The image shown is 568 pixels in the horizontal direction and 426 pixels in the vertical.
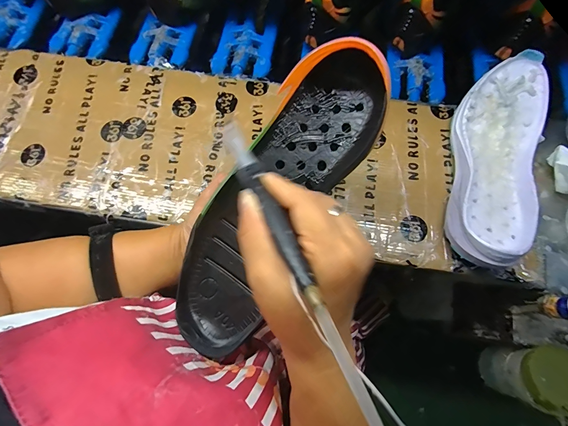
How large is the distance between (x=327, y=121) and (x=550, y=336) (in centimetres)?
42.6

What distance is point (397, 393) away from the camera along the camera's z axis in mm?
1043

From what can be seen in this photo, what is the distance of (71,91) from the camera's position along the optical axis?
1.530 ft

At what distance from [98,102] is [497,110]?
55.3cm

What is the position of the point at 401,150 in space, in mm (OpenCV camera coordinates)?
(158, -84, 429)

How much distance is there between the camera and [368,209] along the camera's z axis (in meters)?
0.403

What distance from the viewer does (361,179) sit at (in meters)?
0.417

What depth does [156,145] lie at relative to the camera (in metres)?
0.437

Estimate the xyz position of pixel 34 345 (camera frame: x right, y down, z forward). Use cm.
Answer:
(-13.6, 7.2, 17.3)

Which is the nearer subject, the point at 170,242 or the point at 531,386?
the point at 170,242

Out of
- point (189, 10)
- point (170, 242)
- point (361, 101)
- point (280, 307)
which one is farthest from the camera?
point (189, 10)

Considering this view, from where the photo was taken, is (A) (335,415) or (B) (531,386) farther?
(B) (531,386)

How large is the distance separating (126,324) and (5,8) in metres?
0.683

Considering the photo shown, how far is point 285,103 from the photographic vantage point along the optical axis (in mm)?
278

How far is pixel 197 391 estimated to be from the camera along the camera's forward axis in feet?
0.636

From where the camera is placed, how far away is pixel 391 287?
1.035 meters

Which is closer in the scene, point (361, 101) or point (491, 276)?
point (361, 101)

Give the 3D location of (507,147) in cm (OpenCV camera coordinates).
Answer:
(28.3, -8.3, 40.3)

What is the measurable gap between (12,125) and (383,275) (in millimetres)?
969

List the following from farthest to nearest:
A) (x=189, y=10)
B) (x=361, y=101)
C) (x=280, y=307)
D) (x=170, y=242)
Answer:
(x=189, y=10), (x=170, y=242), (x=361, y=101), (x=280, y=307)

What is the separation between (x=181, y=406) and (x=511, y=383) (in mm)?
448

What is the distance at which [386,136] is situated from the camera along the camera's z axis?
434mm

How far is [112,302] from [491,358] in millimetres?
526
